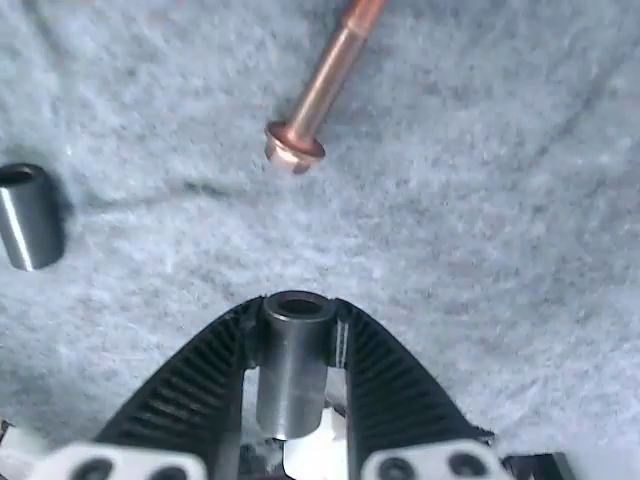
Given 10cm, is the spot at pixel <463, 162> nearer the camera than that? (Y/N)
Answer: N
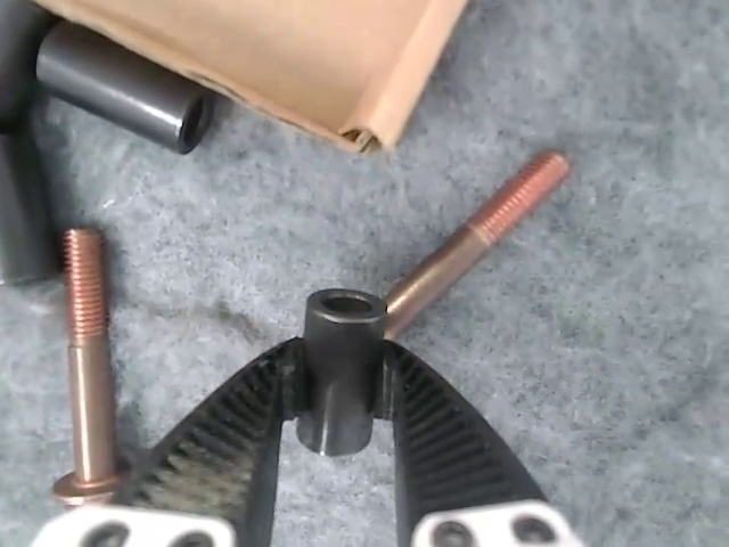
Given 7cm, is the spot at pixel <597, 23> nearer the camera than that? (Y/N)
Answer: N
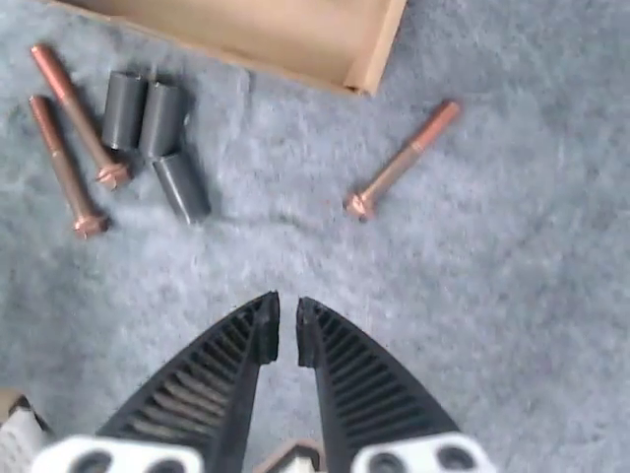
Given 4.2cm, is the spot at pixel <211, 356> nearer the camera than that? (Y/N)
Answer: N
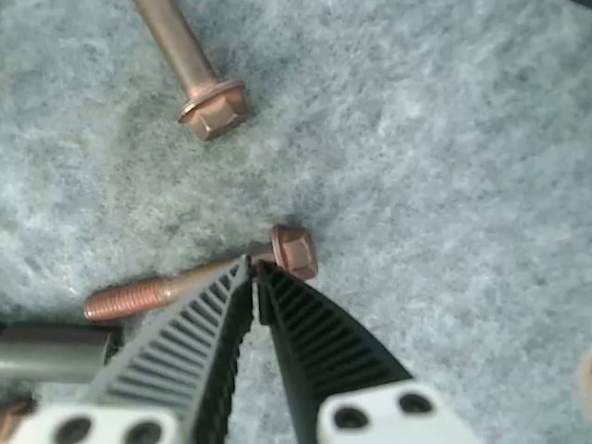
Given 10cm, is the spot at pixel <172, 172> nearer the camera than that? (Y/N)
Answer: N
